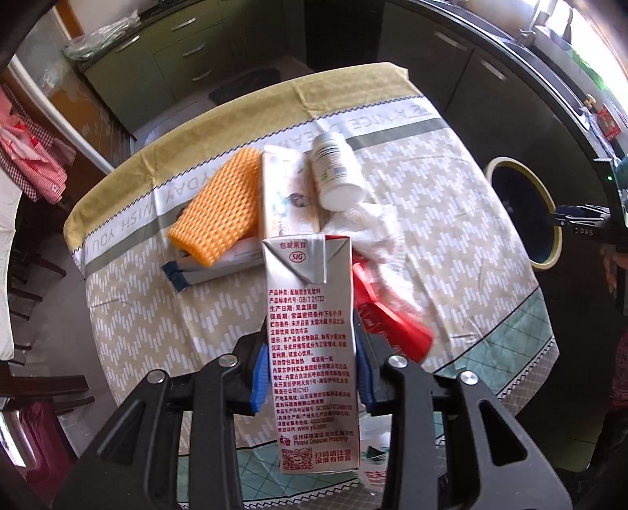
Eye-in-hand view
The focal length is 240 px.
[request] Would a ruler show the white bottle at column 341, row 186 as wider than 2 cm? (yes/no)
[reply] yes
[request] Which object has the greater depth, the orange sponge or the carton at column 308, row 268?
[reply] the orange sponge
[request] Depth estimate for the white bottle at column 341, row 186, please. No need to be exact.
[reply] approximately 21 cm
